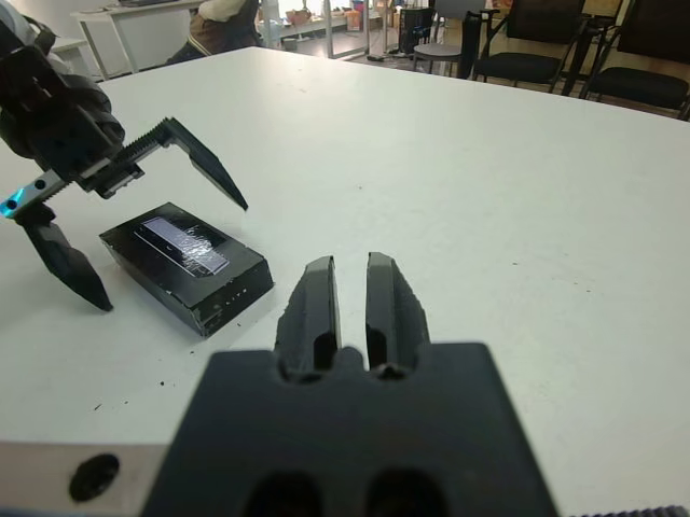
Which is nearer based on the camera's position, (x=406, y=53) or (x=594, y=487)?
(x=594, y=487)

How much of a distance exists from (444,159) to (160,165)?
0.317 meters

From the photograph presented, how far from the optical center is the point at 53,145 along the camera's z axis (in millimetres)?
183

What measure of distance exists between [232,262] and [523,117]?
419mm

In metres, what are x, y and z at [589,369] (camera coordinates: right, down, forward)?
(0.121, 0.049, 0.166)

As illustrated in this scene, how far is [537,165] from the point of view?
0.325 m

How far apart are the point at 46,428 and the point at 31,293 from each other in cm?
12.0

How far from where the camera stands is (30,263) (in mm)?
247

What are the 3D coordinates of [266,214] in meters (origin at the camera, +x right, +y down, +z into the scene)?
(-0.078, -0.054, 0.280)

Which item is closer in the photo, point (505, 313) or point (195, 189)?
point (505, 313)

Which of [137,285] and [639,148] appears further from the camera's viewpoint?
[639,148]

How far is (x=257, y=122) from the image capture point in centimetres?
44.4

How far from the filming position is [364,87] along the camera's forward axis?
21.43 inches

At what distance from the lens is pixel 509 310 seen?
0.196 metres

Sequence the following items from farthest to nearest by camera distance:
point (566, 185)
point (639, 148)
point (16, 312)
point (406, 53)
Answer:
point (406, 53) → point (639, 148) → point (566, 185) → point (16, 312)

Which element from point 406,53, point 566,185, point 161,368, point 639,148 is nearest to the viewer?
point 161,368

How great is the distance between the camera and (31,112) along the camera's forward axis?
17.5cm

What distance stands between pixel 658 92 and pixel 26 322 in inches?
90.65

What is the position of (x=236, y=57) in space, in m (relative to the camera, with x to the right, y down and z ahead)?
(-0.288, -0.528, 0.767)

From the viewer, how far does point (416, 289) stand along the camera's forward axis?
0.211m

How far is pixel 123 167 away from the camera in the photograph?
8.40 inches

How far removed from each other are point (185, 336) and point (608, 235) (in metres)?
0.306

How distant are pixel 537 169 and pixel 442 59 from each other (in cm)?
210.7
